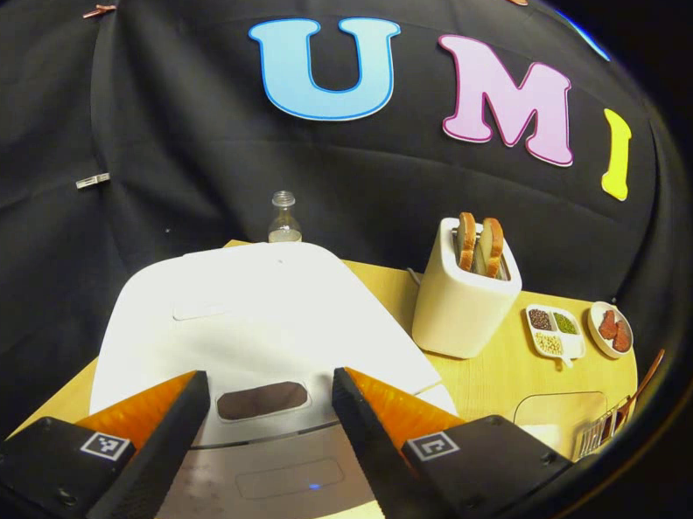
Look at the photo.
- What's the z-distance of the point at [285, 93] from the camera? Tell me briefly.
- Maybe 495mm.
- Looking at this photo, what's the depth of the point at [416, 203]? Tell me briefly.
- 619mm, roughly.
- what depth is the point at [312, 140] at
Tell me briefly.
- About 553mm.
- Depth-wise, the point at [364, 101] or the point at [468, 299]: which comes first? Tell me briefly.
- Should be the point at [468, 299].
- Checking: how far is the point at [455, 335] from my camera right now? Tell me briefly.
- Approximately 401mm.
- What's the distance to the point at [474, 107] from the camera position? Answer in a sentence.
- The point at [474, 107] sits about 478mm away.
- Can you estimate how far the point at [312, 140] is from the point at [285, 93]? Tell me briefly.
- Around 137mm.
